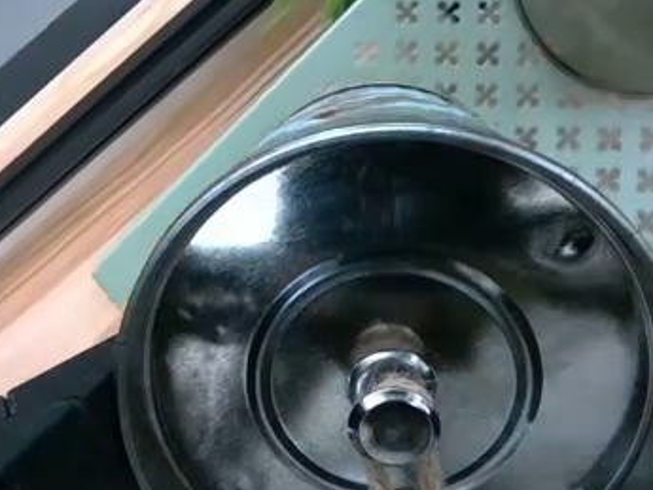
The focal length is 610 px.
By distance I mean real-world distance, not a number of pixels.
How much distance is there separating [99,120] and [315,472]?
0.26 metres

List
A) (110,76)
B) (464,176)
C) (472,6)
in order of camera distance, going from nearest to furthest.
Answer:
1. (464,176)
2. (472,6)
3. (110,76)

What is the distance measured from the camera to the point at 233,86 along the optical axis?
0.30 m

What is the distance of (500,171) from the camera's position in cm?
7.6

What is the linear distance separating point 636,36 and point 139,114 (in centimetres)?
23.9

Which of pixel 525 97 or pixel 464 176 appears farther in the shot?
pixel 525 97

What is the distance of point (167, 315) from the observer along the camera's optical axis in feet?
0.27

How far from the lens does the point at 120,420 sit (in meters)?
0.08

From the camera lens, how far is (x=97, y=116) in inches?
11.97

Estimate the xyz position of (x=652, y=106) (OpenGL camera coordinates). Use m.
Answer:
(0.093, 0.039, -0.175)

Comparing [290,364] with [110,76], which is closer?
[290,364]

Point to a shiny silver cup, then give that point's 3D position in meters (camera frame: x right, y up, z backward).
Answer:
[398, 364], at (0.009, -0.015, -0.078)

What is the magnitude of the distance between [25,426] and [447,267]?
0.05 m

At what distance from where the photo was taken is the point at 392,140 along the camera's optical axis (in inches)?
2.96

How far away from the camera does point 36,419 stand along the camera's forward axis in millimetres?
70

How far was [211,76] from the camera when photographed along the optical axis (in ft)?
1.00

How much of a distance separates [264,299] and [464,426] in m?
0.03

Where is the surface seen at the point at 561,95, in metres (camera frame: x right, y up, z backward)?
(0.068, 0.043, -0.177)
